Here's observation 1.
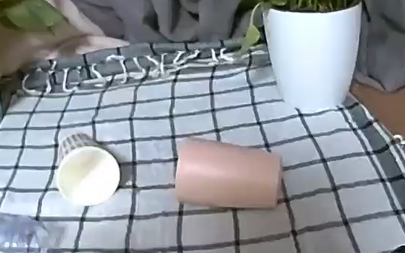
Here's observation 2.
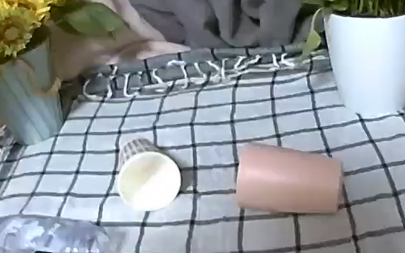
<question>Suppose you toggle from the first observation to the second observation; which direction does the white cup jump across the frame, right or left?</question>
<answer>right</answer>
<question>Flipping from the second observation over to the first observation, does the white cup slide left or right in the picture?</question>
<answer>left</answer>
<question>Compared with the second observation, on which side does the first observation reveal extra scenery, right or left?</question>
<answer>right</answer>
